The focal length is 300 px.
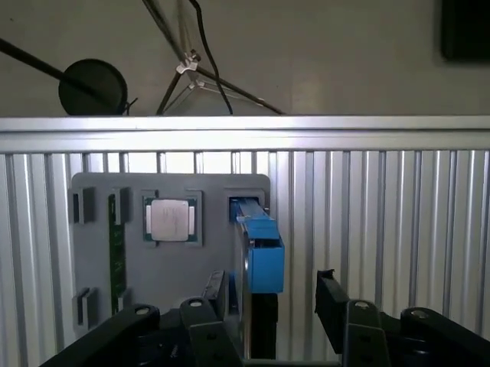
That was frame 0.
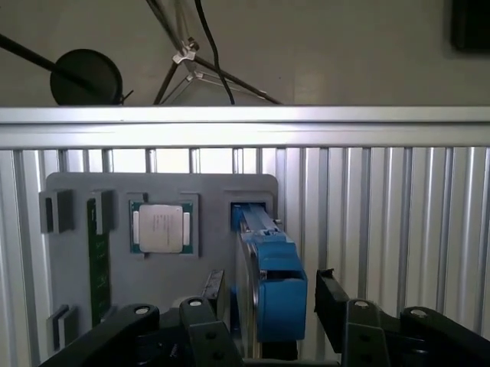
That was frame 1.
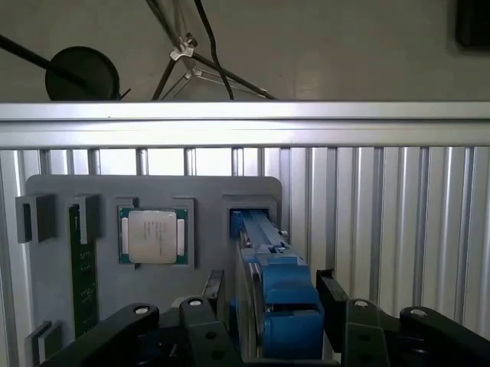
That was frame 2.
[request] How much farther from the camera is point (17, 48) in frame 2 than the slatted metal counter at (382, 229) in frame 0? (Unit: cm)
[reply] 37.3 centimeters.
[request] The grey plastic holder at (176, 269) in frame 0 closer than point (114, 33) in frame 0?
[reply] Yes.
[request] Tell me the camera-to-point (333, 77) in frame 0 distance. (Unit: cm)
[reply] Approx. 112.8 centimeters.
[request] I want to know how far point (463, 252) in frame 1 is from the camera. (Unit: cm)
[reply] Approx. 29.0 centimeters.
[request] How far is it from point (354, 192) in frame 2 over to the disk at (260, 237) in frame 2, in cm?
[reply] Approx. 13.3 centimeters.
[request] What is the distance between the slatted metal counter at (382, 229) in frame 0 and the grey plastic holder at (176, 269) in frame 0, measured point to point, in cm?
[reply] Approx. 23.1 centimeters.
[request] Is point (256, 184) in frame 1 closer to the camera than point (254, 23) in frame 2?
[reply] Yes.
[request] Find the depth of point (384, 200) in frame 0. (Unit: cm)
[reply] Approx. 32.9 centimeters.
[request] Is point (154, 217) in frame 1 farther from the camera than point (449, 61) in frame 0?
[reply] No.
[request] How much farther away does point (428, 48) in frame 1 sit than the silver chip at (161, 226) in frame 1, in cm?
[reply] Approx. 82.6 centimeters.
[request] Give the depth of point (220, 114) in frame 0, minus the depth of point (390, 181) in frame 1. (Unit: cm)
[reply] 80.5 centimeters.
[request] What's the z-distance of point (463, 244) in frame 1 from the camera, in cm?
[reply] Approx. 29.0 centimeters.
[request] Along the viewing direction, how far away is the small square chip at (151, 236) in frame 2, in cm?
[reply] Approx. 23.1 centimeters.
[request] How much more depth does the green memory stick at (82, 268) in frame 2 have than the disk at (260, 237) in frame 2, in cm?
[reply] Approx. 7.2 centimeters.
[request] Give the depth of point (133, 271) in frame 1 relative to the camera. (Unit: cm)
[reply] Approx. 27.3 centimeters.
